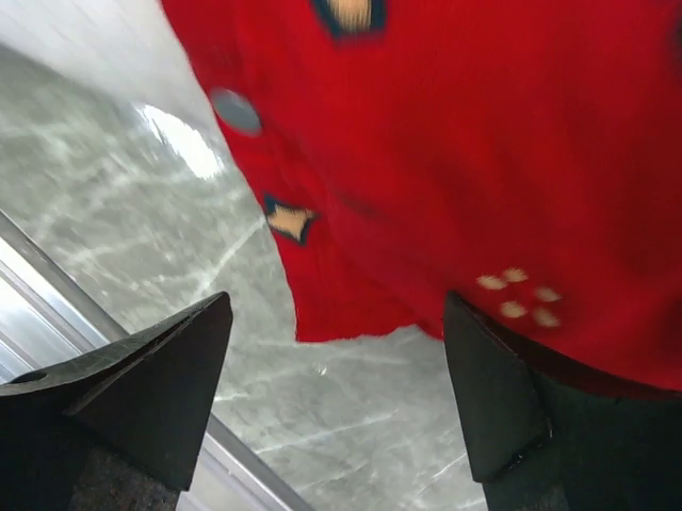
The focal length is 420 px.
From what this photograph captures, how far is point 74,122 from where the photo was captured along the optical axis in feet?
0.714

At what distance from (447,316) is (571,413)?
80mm

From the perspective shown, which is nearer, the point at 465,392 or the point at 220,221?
the point at 465,392

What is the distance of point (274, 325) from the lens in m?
0.253

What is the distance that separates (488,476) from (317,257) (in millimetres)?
112

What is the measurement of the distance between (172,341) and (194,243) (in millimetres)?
145

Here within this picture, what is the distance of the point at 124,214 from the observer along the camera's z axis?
23.1 centimetres

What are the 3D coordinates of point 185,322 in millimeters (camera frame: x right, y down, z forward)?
(-45, 19, 114)

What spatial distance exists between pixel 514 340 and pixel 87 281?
0.236 m

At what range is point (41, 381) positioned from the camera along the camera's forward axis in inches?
2.94

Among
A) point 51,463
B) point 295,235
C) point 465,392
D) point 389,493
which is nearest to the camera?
point 51,463

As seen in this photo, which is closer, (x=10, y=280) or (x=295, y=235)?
(x=295, y=235)

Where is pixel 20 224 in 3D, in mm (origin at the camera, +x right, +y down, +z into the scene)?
(-182, -16, 229)

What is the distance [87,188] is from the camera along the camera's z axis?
0.227 metres

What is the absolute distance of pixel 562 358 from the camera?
0.295 ft

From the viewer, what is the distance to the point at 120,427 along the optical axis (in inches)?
3.13

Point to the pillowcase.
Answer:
(448,137)

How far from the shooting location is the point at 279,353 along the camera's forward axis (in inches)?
10.15
